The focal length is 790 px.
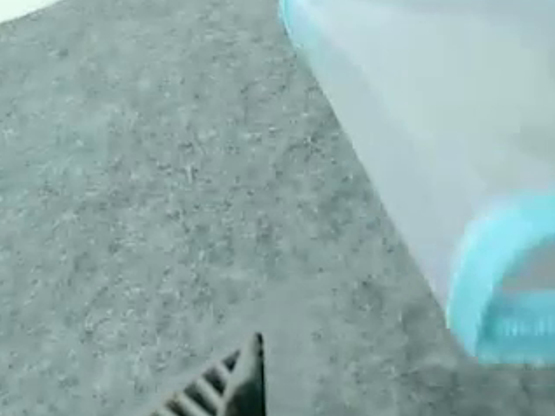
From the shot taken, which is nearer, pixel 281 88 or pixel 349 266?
pixel 349 266

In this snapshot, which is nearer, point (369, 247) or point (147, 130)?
point (369, 247)

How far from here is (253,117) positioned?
0.318 metres

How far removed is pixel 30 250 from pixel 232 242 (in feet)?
0.268

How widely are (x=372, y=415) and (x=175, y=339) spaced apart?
0.073 metres

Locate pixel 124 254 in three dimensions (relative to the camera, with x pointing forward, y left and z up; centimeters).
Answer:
(29.4, 5.5, -1.7)

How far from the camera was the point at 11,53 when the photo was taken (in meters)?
0.393

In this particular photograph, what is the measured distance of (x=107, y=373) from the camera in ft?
0.869

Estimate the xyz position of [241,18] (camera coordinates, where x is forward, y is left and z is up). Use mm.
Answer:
(360, 16, 86)

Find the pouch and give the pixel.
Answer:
[527, 131]

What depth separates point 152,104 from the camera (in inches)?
13.42

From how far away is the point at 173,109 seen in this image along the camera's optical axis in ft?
1.098

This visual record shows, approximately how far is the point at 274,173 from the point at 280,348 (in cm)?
7.3

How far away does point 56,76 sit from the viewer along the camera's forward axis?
1.219 ft

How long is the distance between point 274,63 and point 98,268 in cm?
11.2

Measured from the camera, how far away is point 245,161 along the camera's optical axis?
0.304m

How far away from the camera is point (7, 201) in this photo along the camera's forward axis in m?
0.328
